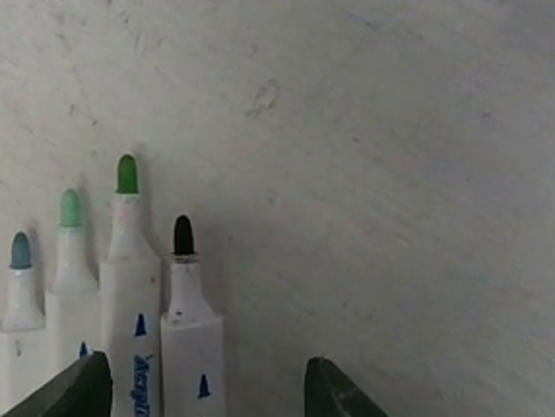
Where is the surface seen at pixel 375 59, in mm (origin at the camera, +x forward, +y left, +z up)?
(137, -17, 26)

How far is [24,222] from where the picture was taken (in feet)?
0.54

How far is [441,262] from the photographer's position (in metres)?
0.14

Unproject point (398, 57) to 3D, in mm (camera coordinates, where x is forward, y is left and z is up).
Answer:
(136, -21, 26)

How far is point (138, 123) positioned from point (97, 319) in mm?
42

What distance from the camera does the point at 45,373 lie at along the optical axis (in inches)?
6.55

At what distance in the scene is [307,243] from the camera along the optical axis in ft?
0.48

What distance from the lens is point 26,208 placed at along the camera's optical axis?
0.17 m

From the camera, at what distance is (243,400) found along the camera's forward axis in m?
0.16

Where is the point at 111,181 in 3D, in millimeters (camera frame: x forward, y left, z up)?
(158, 34, 5)

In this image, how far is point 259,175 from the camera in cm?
14.7

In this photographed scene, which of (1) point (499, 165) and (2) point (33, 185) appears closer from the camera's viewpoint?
(1) point (499, 165)

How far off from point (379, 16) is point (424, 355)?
6.2cm

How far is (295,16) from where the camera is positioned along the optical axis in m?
0.14

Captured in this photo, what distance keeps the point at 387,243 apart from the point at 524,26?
4.3 cm

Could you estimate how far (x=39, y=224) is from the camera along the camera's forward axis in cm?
16.5

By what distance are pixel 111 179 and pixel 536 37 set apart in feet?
0.28

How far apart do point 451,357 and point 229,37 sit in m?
0.07

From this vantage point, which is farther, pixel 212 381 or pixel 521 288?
pixel 212 381

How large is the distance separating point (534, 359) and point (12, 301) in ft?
0.36

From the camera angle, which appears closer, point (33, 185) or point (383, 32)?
point (383, 32)
